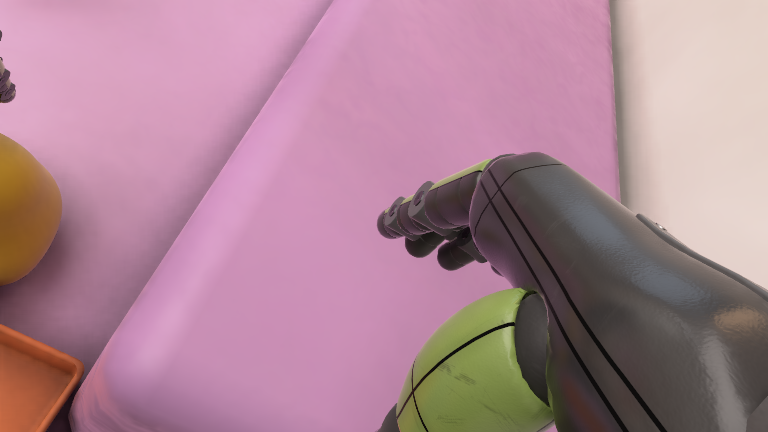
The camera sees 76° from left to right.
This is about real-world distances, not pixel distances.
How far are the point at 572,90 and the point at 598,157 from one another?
0.317ft

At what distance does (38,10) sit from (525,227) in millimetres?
614

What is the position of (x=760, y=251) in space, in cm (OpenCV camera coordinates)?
(32.0, 3.0, 41.6)

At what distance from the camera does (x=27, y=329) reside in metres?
0.402

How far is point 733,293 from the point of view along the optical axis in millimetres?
75

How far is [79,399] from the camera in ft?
1.058

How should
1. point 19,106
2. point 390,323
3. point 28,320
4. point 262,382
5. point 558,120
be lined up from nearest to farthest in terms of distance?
point 262,382 < point 390,323 < point 28,320 < point 19,106 < point 558,120

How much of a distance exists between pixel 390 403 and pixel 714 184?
41.1cm

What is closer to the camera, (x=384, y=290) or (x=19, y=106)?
(x=384, y=290)

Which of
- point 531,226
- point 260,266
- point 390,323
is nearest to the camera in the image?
point 531,226

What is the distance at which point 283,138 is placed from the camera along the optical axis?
0.327 metres

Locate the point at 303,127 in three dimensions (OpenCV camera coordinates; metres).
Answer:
(-0.056, -0.061, 0.338)

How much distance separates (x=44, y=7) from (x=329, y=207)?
0.444m

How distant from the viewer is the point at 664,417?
0.218 feet

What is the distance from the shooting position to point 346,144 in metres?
0.354

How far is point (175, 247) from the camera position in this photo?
27.6 centimetres

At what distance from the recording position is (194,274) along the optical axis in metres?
0.258

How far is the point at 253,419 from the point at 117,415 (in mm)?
73

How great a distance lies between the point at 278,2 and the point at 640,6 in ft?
1.894

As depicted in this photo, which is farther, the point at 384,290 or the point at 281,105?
the point at 281,105

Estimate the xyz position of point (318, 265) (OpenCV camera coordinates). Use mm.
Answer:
(-40, 30, 298)

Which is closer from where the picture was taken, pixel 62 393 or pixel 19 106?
pixel 62 393

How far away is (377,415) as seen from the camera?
10.98 inches
